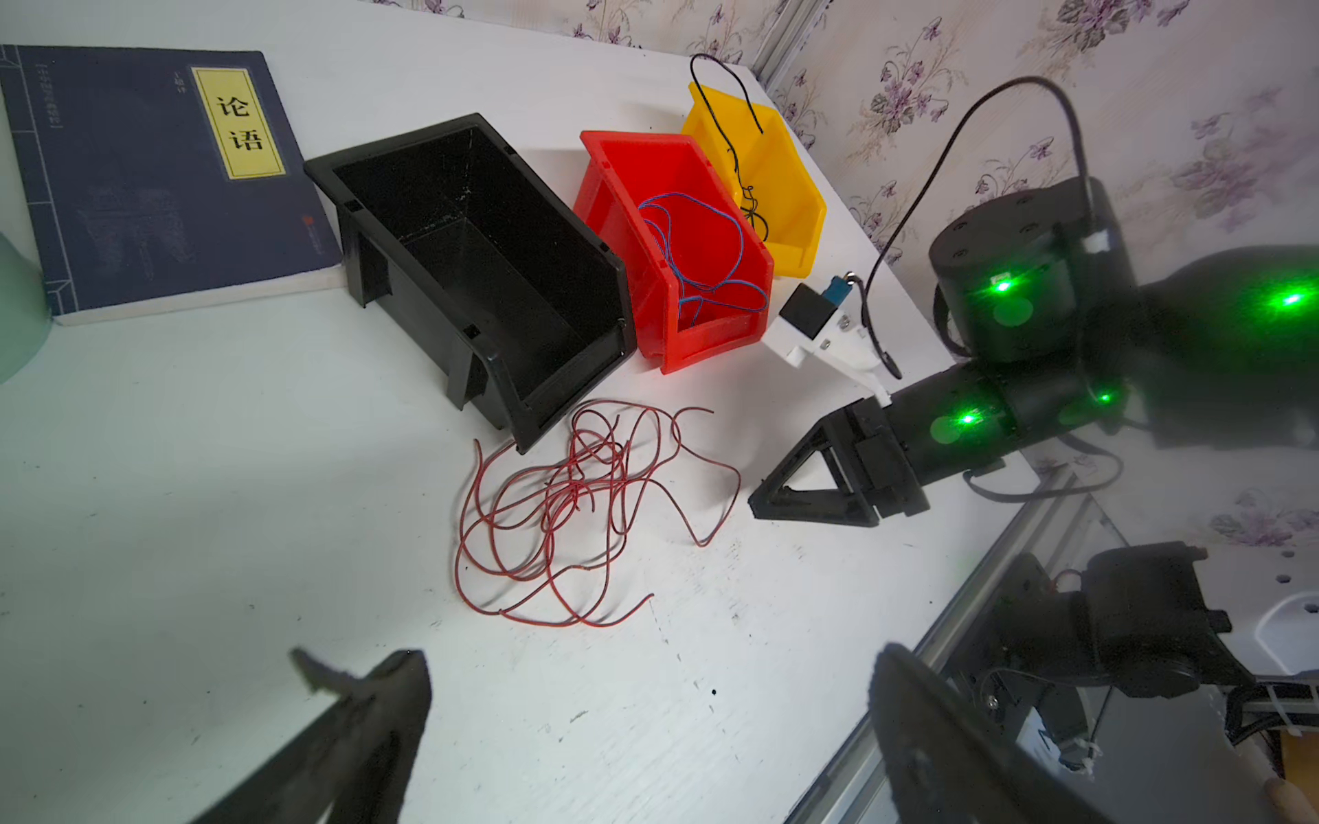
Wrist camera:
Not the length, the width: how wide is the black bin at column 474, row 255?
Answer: Approximately 5.0 inches.
